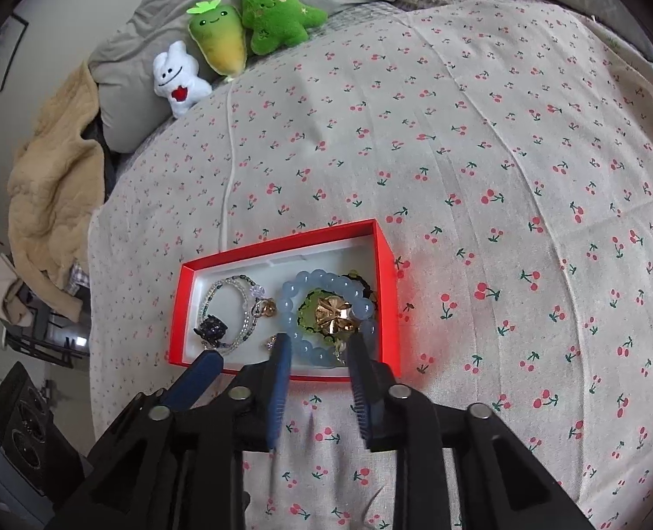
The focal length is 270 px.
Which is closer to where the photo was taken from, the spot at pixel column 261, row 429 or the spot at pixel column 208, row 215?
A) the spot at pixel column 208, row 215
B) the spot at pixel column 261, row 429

B) the spot at pixel column 261, row 429

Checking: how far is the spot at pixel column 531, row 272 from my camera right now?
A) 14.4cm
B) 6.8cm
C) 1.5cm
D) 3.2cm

A) 14.4cm

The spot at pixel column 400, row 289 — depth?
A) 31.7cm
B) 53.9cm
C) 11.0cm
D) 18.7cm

D) 18.7cm

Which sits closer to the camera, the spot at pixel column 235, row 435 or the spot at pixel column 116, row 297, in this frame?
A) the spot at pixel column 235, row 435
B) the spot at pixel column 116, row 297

A) the spot at pixel column 235, row 435

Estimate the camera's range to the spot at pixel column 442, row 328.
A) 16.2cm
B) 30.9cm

A) 16.2cm

